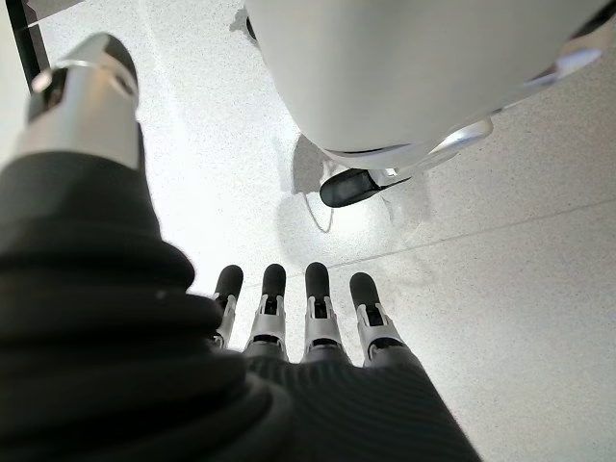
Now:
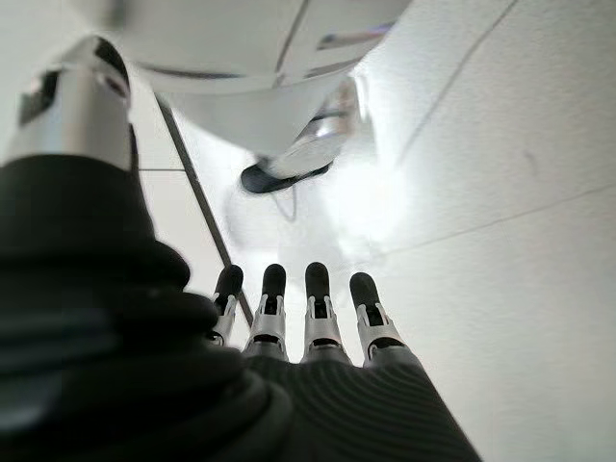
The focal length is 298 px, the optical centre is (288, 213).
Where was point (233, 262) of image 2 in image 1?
hidden
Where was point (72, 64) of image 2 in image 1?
on the gripper
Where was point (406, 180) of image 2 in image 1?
[283, 214]
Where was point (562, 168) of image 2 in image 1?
[418, 215]
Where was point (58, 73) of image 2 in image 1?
on the gripper
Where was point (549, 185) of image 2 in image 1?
[406, 229]
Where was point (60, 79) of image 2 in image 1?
on the gripper
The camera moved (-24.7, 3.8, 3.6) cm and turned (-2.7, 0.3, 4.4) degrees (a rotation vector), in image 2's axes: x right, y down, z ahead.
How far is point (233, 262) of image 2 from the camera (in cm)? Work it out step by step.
In image 1: hidden, so can't triangulate
Depth ≈ 64.3 cm
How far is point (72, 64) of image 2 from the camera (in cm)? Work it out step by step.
In image 1: it moves with the camera, so can't triangulate
Depth ≈ 6.9 cm
